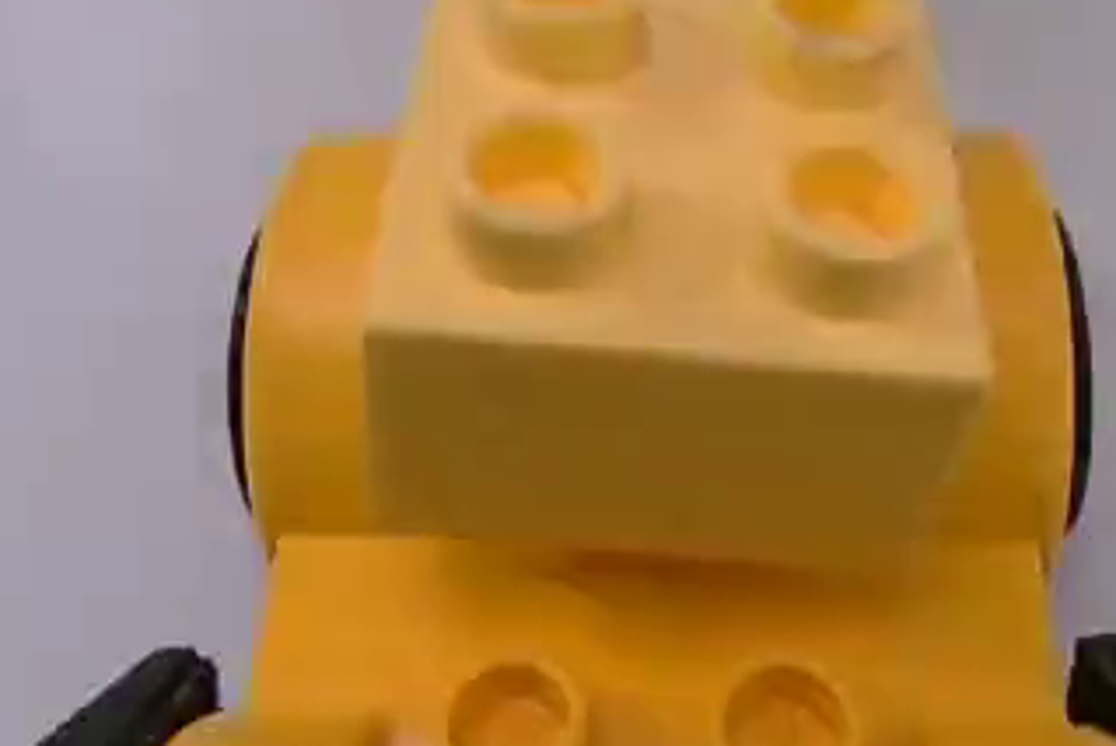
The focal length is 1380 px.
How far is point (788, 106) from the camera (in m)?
0.081
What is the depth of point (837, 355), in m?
0.070
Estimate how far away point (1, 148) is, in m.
0.151
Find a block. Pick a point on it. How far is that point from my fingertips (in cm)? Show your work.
Where the fingertips would meet: at (658, 723), depth ≈ 9.5 cm
Block: at (669, 292), depth ≈ 7.2 cm
Forward = object depth - fingertip depth = 7.2 - 9.5 = -2.3 cm
Right of the fingertips ≈ 0.0 cm
Down from the fingertips ≈ -3.1 cm
Straight-line distance = sqrt(forward^2 + right^2 + down^2) = sqrt((-2.3)^2 + 0.0^2 + (-3.1)^2) = 3.9 cm
